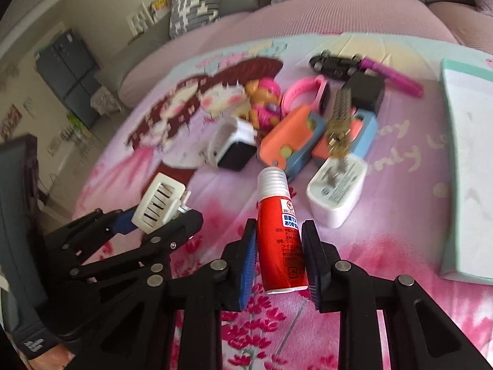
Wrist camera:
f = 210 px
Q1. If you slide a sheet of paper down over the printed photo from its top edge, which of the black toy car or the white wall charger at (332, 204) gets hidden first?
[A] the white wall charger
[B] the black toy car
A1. B

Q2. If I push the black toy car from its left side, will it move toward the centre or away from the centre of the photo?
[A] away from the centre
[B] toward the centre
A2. A

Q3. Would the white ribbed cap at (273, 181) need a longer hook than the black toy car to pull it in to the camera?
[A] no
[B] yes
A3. A

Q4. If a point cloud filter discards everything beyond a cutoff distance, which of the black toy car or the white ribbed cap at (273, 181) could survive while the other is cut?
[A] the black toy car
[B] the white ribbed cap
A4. B

